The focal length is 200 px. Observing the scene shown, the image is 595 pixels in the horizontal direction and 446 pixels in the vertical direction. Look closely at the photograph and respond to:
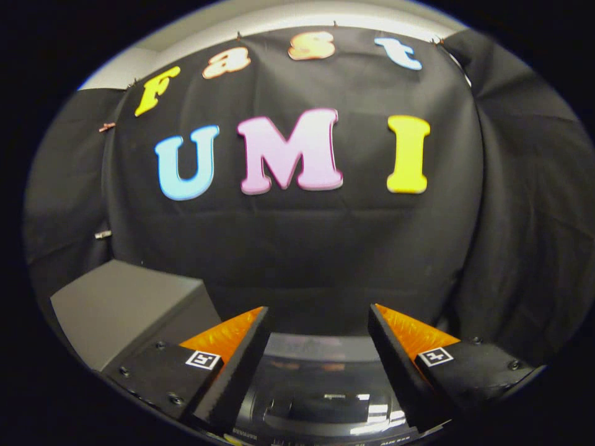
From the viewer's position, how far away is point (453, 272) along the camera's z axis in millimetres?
727

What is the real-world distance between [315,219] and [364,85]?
647 mm

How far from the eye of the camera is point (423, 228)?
0.701 meters

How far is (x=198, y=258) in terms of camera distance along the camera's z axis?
82.7cm

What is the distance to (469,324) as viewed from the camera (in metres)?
0.545

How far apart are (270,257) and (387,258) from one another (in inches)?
18.54

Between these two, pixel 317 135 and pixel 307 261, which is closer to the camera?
pixel 317 135

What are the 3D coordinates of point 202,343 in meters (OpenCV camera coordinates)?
(-0.054, 0.073, 0.083)

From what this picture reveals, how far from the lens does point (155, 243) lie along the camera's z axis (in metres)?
0.821

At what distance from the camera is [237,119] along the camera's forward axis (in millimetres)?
675

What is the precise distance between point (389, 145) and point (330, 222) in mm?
400

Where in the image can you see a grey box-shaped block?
(123, 307)

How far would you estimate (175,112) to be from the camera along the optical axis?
664mm

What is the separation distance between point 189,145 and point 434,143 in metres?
0.993

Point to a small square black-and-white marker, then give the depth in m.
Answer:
(202,359), 0.062 m

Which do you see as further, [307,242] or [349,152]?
[307,242]

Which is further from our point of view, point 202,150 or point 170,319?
point 202,150

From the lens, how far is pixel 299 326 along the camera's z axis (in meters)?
0.884

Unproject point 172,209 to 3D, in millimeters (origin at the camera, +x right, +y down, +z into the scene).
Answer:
(-552, -75, 773)
